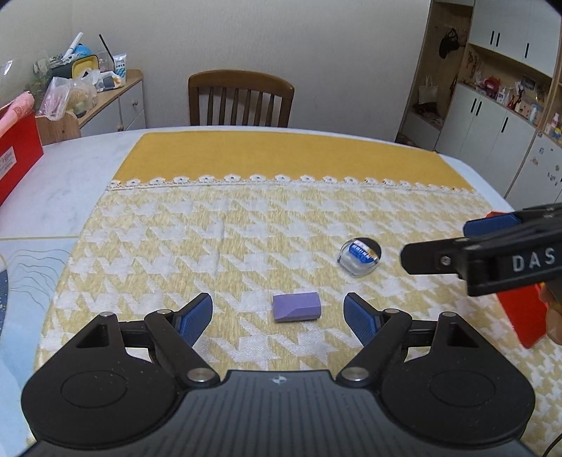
(1) Suppose the picture is shown in a mirror. Does the yellow cloth at (192, 154) then appear on the right?
[a] no
[b] yes
Solution: b
(2) Rotate the picture 90 degrees clockwise: which edge, bottom or top, is the yellow cloth at (192, 154) now closer to?
[a] bottom
[b] top
Solution: b
